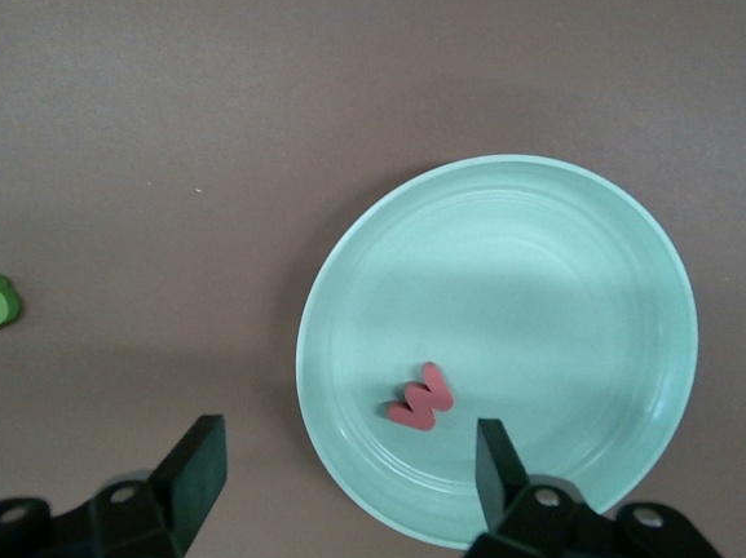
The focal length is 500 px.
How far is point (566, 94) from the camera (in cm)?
25.2
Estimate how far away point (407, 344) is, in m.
0.257
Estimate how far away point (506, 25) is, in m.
0.245
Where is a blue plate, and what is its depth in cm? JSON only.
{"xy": [515, 271], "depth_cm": 25.7}
